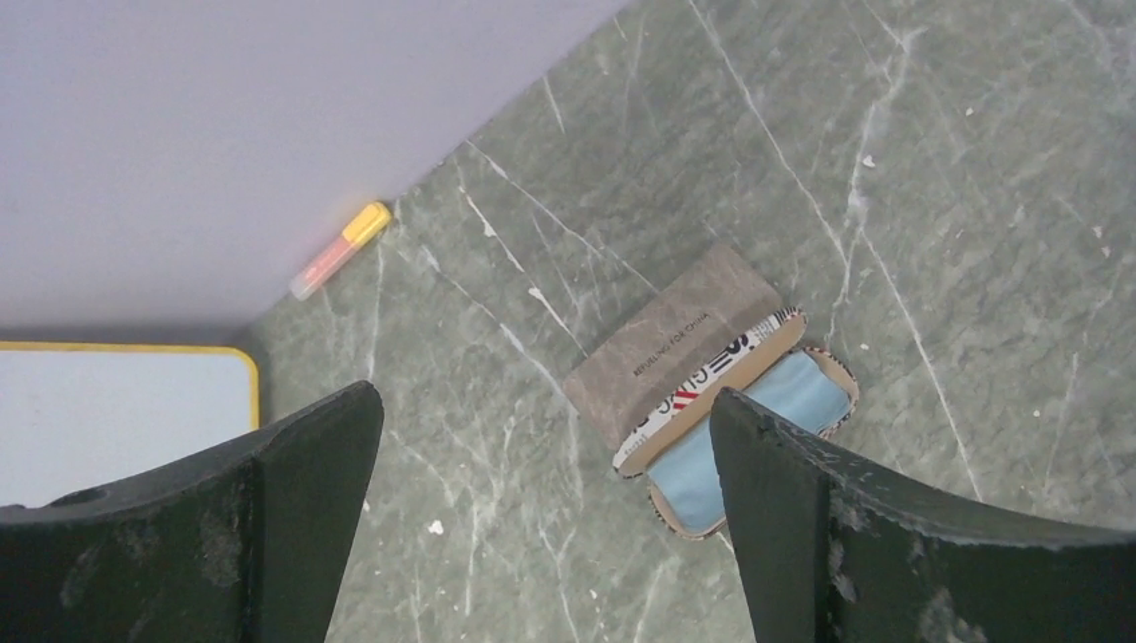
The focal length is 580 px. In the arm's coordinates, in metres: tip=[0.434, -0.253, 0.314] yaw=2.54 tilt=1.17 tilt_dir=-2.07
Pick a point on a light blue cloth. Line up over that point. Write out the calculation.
Light blue cloth: at (795, 391)
Spot straight below the gripper: (646, 447)
Error right in the image: about 0.098 m
Error up in the image: about 0.039 m
Image right, in the arm's axes = (cos(yaw), sin(yaw)) = (cos(2.54), sin(2.54)) = (-0.824, 0.566)
Image up, in the arm's axes = (-sin(yaw), cos(yaw)) = (-0.566, -0.824)
Move = error right * image right + error up * image up = 0.098 * (-0.824, 0.566) + 0.039 * (-0.566, -0.824) = (-0.103, 0.023) m
Target = tip + move = (0.434, -0.253) + (-0.103, 0.023) = (0.331, -0.230) m
Length of the move = sqrt((-0.103)^2 + 0.023^2) = 0.106 m
Lined up before moving (within 0.02 m)? 0.106 >= 0.02, so no
